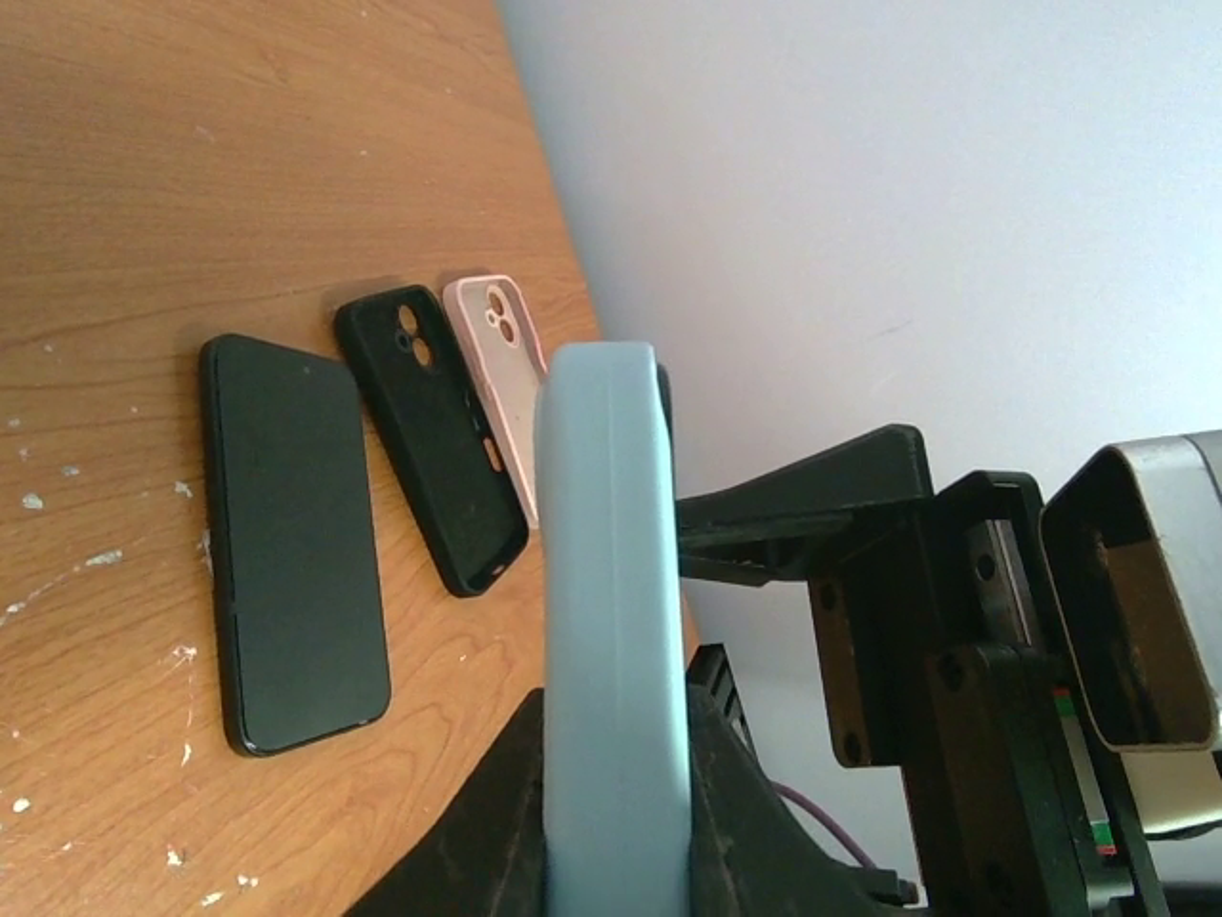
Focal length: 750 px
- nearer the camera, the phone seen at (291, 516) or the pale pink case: the phone
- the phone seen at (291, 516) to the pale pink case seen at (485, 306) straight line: 218 millimetres
